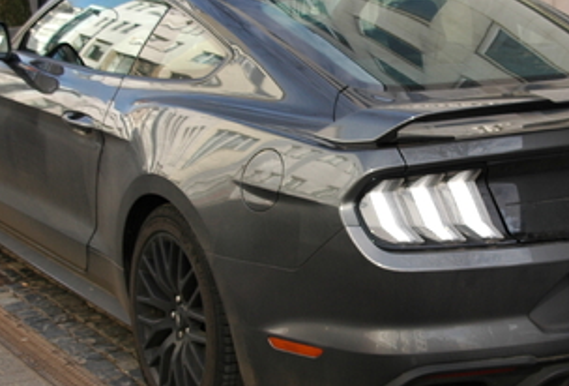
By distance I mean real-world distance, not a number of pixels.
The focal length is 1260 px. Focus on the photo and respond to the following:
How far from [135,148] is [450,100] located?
4.03ft

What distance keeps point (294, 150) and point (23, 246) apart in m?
2.45

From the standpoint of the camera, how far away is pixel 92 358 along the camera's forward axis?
5.24 m

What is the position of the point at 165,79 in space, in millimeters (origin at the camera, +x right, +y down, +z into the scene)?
(-430, -412, 4648)

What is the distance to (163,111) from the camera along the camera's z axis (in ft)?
14.7

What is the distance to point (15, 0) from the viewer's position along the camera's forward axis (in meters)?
10.1

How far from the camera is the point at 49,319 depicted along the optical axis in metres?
5.76

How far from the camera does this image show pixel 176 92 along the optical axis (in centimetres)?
452

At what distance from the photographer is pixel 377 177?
3.54m

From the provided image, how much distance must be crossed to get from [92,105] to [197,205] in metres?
1.02

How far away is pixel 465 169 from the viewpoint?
357 cm

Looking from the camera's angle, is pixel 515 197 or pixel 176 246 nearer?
pixel 515 197

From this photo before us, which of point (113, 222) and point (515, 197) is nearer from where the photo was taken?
point (515, 197)

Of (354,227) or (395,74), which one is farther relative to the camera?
(395,74)

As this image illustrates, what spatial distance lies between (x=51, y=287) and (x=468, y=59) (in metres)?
2.73

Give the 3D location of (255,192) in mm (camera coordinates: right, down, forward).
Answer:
(-87, -3, 3864)

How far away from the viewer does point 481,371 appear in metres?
3.52

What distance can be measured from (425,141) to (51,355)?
92.5 inches

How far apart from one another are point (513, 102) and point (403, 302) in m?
0.67

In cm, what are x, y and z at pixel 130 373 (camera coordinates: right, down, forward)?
(-61, 71, 506)

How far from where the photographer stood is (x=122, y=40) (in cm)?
507
